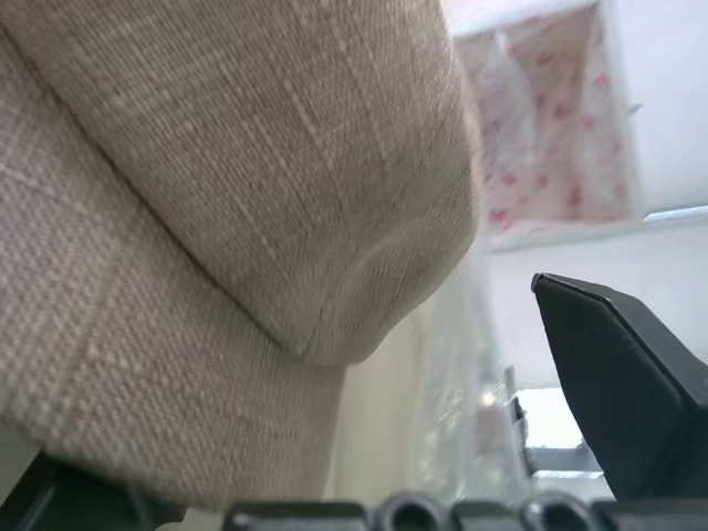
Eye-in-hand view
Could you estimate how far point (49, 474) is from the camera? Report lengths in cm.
The depth is 5.8cm.
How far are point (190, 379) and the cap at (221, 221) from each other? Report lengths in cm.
My estimate is 2.8cm.
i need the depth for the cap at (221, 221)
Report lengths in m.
Depth: 0.065m.
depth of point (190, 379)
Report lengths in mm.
Close to 73mm.
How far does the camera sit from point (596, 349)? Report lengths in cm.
Estimated at 8.2cm.
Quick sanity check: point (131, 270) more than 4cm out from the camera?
yes
